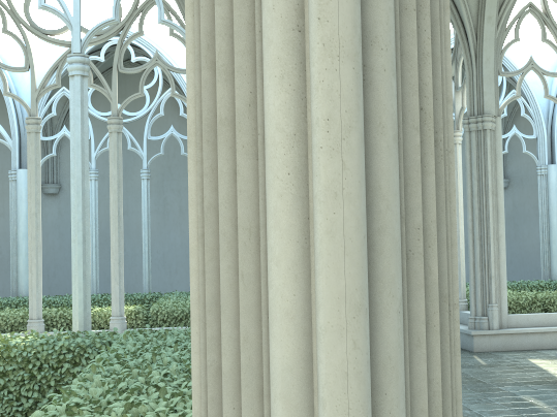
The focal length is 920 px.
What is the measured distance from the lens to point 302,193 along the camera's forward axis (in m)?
2.18

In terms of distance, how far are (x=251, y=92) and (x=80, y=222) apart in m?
8.63

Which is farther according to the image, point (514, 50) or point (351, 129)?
point (514, 50)

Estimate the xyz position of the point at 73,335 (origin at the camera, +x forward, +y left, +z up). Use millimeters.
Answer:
(10338, 2242, -1409)

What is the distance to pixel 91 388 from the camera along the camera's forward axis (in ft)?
16.9

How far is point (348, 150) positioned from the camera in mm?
2104

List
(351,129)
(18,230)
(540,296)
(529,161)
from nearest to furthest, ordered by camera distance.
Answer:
(351,129) < (540,296) < (18,230) < (529,161)

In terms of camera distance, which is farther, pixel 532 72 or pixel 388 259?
pixel 532 72

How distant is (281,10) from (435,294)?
0.81 m

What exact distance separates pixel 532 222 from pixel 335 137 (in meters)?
28.0

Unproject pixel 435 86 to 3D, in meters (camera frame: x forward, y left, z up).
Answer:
(2.40, -0.42, 0.32)

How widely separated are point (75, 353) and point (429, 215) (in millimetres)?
7728

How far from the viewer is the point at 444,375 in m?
2.36

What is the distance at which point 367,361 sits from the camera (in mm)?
2098

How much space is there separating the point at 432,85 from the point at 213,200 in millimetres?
650

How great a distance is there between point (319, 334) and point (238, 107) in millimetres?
600

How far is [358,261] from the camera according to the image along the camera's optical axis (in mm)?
2095

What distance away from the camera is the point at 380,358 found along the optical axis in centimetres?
217

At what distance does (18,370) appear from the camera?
31.2 feet

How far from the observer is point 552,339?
15.4m

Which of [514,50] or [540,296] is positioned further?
[514,50]

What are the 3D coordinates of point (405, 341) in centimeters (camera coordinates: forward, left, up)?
(225, -31, -33)

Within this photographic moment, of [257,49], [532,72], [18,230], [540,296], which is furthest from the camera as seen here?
[532,72]
